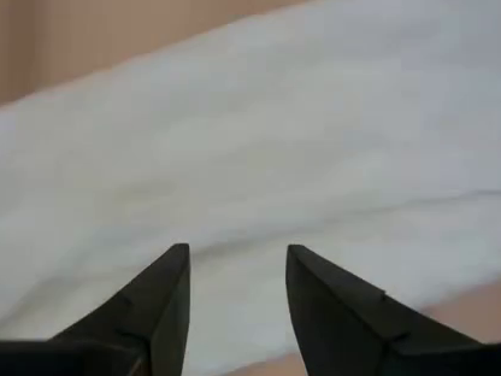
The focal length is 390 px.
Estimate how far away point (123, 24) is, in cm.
23.8
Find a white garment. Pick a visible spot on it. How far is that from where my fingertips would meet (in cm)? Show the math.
Where the fingertips would meet: pixel (247, 264), depth ≈ 11.0 cm
White garment: pixel (361, 127), depth ≈ 24.2 cm
Forward = object depth − fingertip depth = 24.2 − 11.0 = 13.2 cm
Right of the fingertips ≈ 8.3 cm
Down from the fingertips ≈ -6.2 cm
Straight-line distance = √(forward² + right² + down²) = √(13.2² + 8.3² + (-6.2)²) = 16.8 cm
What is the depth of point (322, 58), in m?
0.244
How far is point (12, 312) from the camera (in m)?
0.223
